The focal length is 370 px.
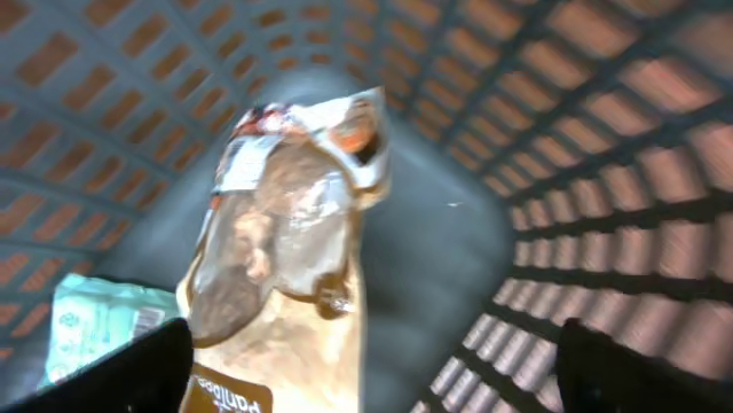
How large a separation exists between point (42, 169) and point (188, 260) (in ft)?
0.370

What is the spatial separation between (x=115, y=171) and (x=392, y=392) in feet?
0.756

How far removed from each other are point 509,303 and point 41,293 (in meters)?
0.299

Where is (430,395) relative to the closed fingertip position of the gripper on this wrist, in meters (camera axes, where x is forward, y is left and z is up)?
(0.153, -0.042, -0.092)

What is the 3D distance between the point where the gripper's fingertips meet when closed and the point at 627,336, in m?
0.123

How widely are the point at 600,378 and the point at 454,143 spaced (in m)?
0.208

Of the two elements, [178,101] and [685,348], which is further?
[178,101]

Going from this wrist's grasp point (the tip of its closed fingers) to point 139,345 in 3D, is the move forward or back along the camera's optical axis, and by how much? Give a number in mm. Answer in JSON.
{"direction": "back", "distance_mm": 20}

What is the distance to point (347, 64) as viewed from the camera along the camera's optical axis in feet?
0.883

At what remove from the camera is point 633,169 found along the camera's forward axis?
0.168 m

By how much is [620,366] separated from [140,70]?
0.732 feet

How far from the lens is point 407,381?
10.46 inches

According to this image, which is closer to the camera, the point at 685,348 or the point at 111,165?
the point at 685,348

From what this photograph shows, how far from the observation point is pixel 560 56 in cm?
15.8

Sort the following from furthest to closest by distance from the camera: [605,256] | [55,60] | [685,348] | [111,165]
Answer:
[111,165]
[605,256]
[55,60]
[685,348]

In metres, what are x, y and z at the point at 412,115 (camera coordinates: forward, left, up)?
(0.267, -0.032, 0.067)

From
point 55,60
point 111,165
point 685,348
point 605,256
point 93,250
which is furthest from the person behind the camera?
point 93,250

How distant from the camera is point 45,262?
0.219 m

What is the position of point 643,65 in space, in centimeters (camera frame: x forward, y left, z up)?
(13.8, -10.3, 5.3)

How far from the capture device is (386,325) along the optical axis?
27.3 cm

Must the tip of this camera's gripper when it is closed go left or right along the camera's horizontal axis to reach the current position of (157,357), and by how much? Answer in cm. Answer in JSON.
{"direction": "left", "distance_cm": 4.3}

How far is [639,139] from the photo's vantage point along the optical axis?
15.9 centimetres

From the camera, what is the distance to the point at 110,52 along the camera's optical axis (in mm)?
167

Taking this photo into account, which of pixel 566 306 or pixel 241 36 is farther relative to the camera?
pixel 241 36

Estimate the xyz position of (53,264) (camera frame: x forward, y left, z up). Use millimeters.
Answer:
(224, 192, -34)

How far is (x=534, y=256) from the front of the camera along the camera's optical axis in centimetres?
24.6

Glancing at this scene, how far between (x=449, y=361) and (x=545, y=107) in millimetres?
175
